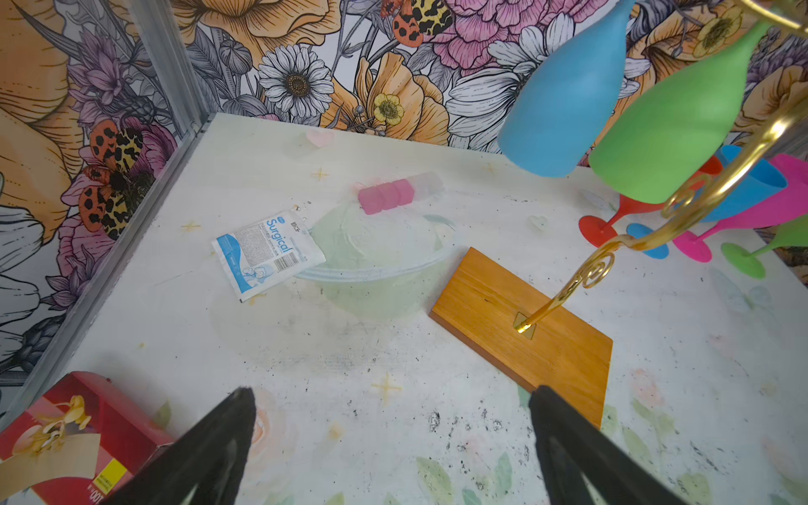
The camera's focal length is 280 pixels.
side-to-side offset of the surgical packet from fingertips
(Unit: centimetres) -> 16.3 cm to the left
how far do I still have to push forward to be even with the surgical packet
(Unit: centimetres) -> around 26.8 cm
